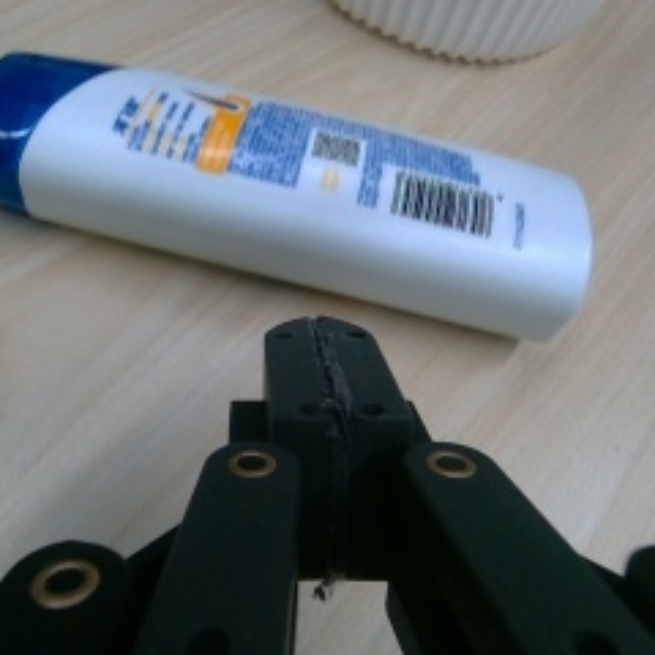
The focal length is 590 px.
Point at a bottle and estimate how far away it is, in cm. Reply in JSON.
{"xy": [186, 167], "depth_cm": 15.0}
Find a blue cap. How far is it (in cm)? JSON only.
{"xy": [25, 80], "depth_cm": 15.8}
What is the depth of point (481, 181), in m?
0.157
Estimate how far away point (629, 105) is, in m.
0.240
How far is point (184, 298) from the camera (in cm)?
17.0
